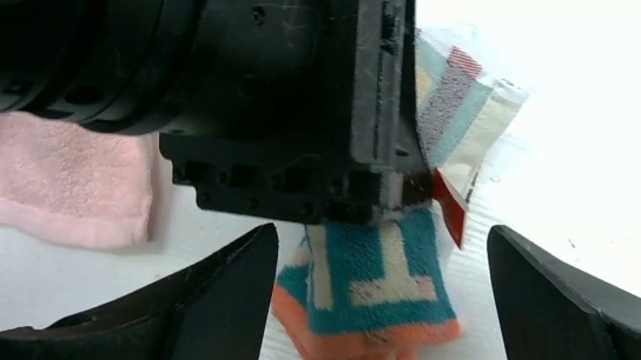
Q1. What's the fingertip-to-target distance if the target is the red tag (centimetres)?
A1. 4.9

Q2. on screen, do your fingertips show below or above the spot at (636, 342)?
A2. above

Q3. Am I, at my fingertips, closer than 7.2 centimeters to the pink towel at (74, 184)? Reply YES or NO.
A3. NO

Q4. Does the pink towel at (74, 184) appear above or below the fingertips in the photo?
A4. above

